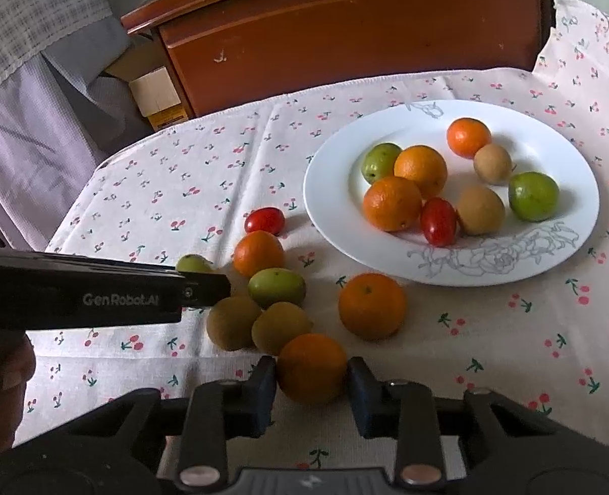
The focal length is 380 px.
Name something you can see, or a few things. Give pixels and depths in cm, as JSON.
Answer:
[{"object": "orange", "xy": [313, 367], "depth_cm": 13.0}, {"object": "plate", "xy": [567, 174], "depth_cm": 20.8}]

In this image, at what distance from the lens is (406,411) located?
0.078 metres

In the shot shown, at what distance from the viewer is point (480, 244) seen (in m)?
0.195

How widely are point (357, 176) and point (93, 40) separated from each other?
1.887ft

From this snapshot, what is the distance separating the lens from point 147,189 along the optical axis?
35.6 cm

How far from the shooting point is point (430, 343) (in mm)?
165

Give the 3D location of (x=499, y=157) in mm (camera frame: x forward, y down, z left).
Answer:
(212, -60, -123)

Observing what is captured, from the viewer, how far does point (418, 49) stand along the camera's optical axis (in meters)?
0.359

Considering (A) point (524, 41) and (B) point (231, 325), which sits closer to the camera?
(B) point (231, 325)

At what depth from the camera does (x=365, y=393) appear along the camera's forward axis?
0.330ft

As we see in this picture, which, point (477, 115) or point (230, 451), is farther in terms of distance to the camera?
point (477, 115)

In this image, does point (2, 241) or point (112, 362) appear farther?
point (2, 241)

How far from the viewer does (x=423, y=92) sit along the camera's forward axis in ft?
1.155

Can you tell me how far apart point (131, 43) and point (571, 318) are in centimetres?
80.9

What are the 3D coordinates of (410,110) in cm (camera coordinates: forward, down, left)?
(30.3, -12.1, -9.1)

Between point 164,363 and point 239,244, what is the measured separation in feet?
0.268

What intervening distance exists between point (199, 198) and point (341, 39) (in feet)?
0.754

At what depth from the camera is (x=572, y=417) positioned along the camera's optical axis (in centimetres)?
11.8
